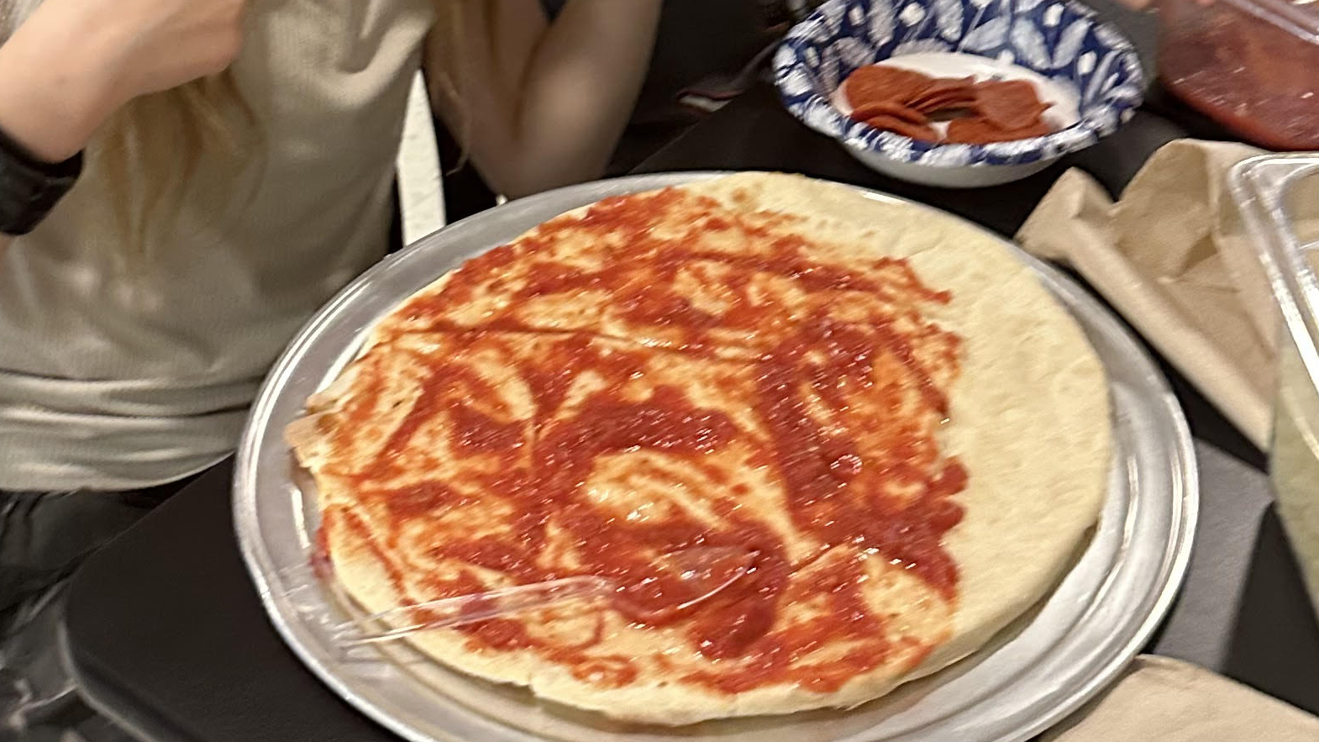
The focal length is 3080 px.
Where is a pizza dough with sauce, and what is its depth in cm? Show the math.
Location: (717, 453)
Edge pixels: (318, 481), (1104, 419)
Apparent span = sqrt((1104 - 318)^2 + (481 - 419)^2) = 788 px
True span ≈ 30.5 cm
Distance from the camera = focal length * true span / apparent span = 3080 * 30.5 / 788 = 119.2 cm
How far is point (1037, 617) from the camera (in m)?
1.117
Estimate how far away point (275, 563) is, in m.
1.149
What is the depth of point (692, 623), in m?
1.117
